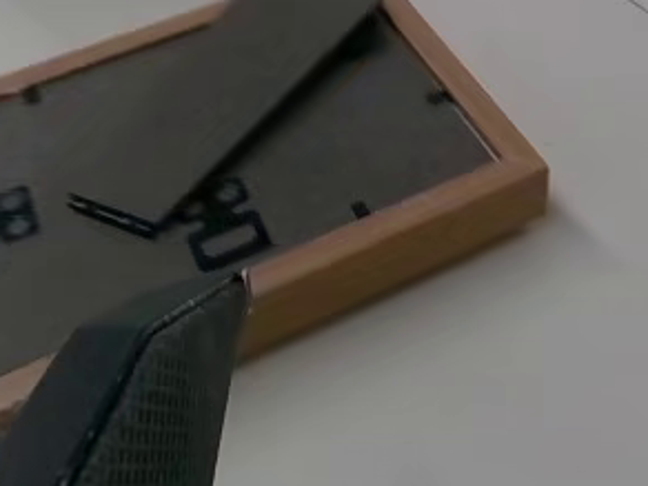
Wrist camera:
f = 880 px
Question: Depth reading at pixel (x=278, y=174)?
Answer: roughly 23.3 cm

Question: Depth-wise, which is further back, pixel (x=640, y=400) or pixel (x=207, y=298)?
Answer: pixel (x=640, y=400)

Question: is the camera less than 10 cm away from the prop stand @ (x=218, y=87)
Answer: no

Question: Tell me if pixel (x=203, y=185) is nearer to the camera than 40 cm.
Answer: yes

Question: Between the prop stand @ (x=218, y=87) and pixel (x=513, y=200), what's the distance?
Answer: roughly 9.1 cm

Question: Tell me the distance from the viewpoint to pixel (x=580, y=29).
Answer: roughly 29.1 cm

Question: How far are pixel (x=580, y=29) and pixel (x=453, y=83) from each other?
Answer: roughly 7.5 cm

